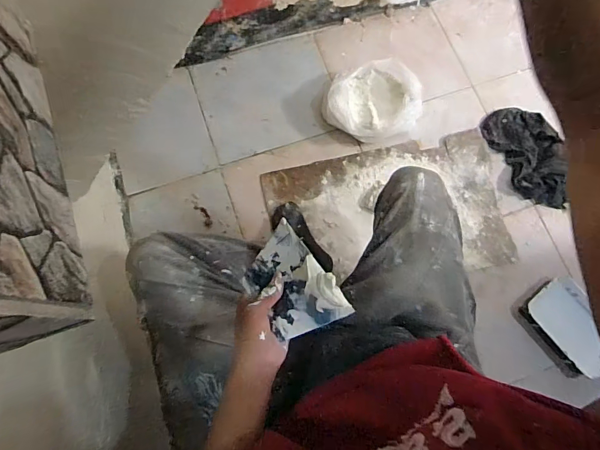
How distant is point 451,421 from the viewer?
0.29 meters

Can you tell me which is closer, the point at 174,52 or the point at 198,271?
the point at 174,52

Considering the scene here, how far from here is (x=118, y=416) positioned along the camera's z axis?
0.71 metres

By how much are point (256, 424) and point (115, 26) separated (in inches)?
18.56

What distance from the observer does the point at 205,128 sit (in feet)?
3.57

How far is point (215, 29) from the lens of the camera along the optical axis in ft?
3.54

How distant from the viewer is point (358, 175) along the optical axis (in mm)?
1070

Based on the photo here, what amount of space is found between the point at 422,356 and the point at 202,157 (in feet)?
2.79

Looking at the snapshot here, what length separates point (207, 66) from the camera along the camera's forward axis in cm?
114.7

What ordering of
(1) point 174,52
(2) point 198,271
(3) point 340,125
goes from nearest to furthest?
(1) point 174,52 < (2) point 198,271 < (3) point 340,125

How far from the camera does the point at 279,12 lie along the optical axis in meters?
1.09

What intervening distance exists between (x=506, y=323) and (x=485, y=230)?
25.3cm

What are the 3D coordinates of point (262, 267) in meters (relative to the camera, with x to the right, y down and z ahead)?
(-0.049, 0.054, 0.490)

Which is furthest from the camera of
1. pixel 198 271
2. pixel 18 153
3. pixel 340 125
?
pixel 340 125

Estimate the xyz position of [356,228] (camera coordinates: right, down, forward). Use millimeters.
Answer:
(153, 10, 1030)

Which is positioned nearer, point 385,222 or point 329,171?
point 385,222

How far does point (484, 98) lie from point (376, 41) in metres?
0.37

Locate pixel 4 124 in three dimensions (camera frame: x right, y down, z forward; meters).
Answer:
(-0.207, -0.070, 0.266)

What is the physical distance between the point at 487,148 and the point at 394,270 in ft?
2.28

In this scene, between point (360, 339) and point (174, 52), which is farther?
point (360, 339)

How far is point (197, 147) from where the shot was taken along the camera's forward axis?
42.58 inches

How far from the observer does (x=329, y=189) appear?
1.06 metres

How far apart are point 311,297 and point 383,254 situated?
0.669 ft
